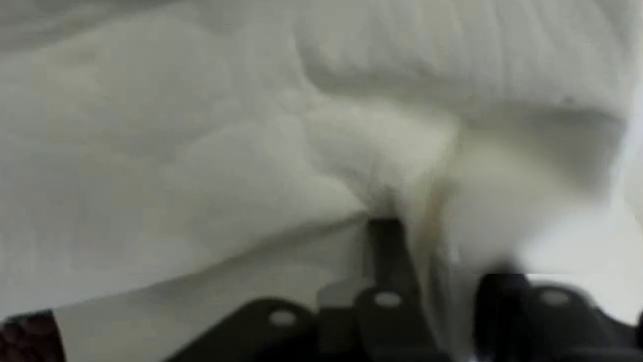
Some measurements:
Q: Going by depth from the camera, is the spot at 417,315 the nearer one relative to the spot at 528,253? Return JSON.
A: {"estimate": true}
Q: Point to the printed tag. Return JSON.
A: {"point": null}
